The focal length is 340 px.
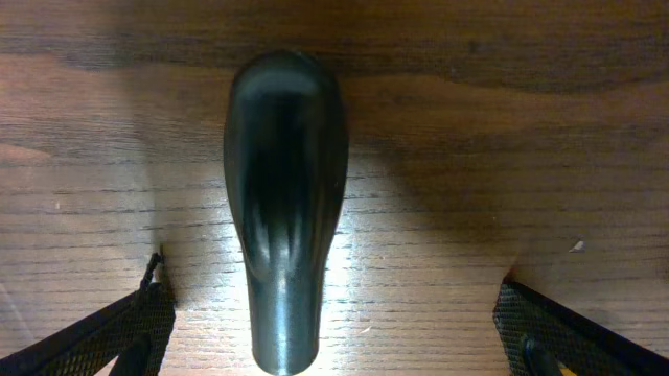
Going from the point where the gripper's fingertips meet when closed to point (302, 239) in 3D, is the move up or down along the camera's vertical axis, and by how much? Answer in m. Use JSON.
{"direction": "up", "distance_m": 0.025}

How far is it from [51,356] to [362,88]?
2.91 inches

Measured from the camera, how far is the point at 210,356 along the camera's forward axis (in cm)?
10.9

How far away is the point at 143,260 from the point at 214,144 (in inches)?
1.64

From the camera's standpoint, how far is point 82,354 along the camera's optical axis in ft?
0.206

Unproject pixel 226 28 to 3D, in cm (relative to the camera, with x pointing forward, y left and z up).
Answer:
(6.5, 2.0, 3.0)

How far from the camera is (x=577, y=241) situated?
0.283 feet

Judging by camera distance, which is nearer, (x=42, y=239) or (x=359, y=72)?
(x=359, y=72)

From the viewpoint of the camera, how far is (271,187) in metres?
0.061

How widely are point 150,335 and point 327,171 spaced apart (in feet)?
0.209

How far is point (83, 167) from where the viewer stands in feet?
0.260

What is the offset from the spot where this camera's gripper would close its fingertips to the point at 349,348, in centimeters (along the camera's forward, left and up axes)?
(1.2, -0.6, -1.6)

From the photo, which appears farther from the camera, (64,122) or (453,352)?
(453,352)

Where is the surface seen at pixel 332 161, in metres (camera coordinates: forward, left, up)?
(0.068, 0.000, 0.005)

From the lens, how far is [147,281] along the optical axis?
0.298 ft

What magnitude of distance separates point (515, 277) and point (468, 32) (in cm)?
6.5

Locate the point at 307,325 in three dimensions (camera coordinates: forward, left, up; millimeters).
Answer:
(79, 5, -32)

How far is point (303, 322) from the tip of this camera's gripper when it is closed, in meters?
0.019

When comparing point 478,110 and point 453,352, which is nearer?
point 478,110

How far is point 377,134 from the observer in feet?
0.243

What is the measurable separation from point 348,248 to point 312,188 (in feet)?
0.099

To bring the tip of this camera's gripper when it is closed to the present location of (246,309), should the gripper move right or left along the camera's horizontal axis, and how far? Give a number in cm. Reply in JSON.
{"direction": "left", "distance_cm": 2.5}

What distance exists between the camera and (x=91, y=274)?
9.4 centimetres

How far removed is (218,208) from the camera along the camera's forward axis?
0.275ft

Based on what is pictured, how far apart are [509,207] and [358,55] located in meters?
0.051
